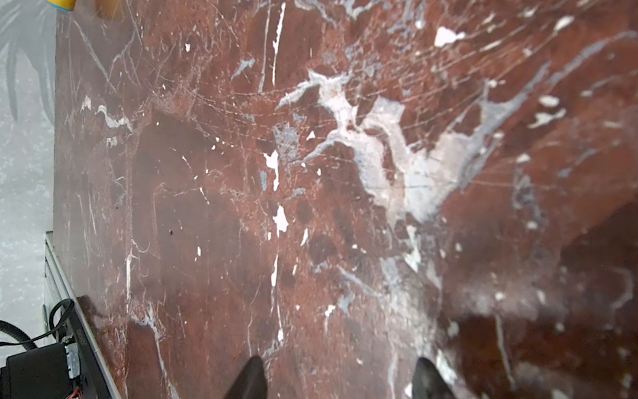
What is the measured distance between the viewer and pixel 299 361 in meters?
0.156

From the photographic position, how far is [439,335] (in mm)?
107

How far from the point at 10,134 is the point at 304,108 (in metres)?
0.679

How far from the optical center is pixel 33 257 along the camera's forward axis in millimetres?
678

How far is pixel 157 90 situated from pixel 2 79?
0.510m

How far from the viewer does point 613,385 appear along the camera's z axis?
77 millimetres

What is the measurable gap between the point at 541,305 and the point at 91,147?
17.43 inches

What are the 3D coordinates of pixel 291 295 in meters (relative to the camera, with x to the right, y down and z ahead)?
(-0.011, 0.037, 0.157)

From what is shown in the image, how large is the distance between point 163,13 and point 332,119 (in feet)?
0.601

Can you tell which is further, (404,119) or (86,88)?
(86,88)

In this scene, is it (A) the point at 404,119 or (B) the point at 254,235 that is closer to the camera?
(A) the point at 404,119

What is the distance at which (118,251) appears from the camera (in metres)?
0.343

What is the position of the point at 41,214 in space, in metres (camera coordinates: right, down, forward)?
(-0.484, 0.020, 0.665)

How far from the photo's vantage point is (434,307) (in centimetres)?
10.7

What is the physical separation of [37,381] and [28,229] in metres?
0.353

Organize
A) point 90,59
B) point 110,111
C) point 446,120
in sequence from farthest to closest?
point 90,59 > point 110,111 > point 446,120

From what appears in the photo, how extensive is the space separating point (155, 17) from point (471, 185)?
0.253m

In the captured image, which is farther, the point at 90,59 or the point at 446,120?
the point at 90,59

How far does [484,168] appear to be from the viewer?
0.304 ft

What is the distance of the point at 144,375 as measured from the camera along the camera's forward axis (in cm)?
30.2

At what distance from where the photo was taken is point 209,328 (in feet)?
0.708

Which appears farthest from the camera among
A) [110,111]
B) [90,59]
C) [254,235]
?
[90,59]

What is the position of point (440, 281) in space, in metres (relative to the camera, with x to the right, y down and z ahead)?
(0.035, 0.021, 0.105)
